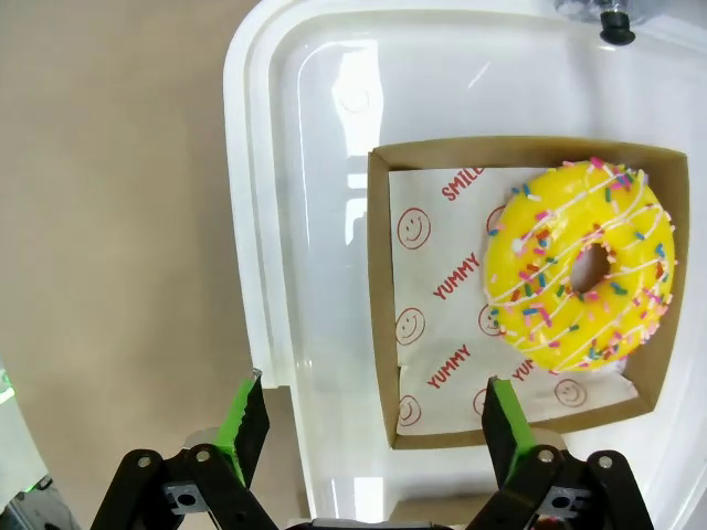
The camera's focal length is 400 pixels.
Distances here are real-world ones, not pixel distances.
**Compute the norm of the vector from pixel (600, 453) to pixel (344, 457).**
It's about 14.9cm.

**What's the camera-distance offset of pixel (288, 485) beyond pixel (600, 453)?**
Estimated 15.0cm.

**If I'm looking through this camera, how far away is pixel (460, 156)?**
15.0cm or so.

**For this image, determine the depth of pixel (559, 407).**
About 17.7cm.

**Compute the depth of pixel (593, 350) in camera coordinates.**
14.8cm from the camera.

